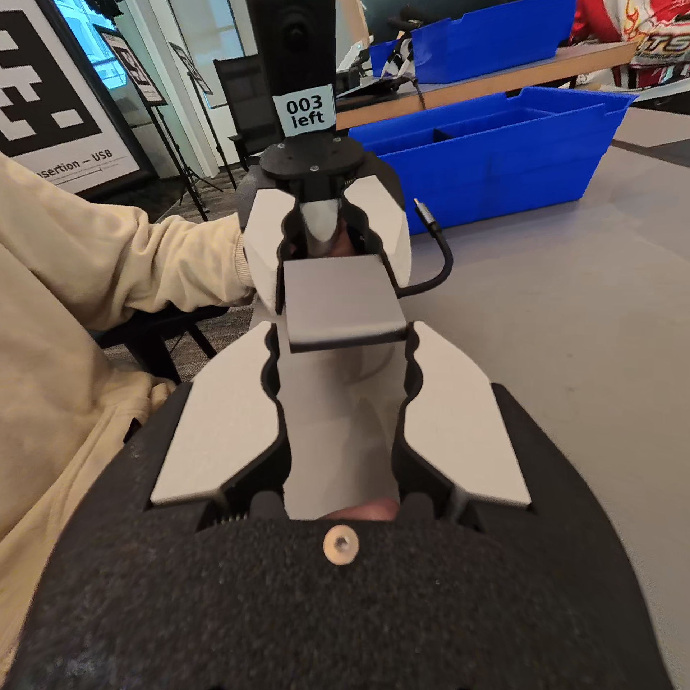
<question>Ranking the loose plug located at (425, 216) and the hub located at (343, 298) by distance from the camera, which comes out farther?</question>
<answer>loose plug</answer>
<question>How big is the depth gap between pixel (7, 147) and pixel (516, 169) in millimetres? Digits only.</question>
<answer>102</answer>
<question>how much further is pixel (317, 404) than pixel (355, 278) from the cam
I need it in millimetres. Digits only.</question>
<answer>80</answer>
